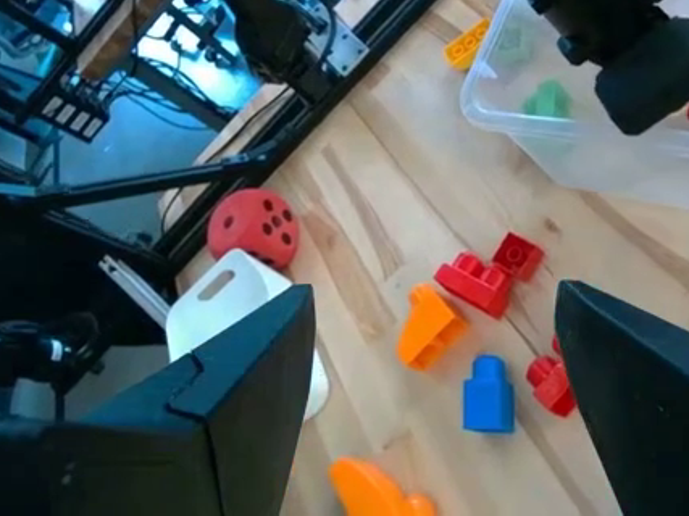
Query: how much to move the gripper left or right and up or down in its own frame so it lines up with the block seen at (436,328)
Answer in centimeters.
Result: 2.5 centimeters to the right, 19.3 centimeters down
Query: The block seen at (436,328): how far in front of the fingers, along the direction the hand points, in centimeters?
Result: 30.7 centimeters
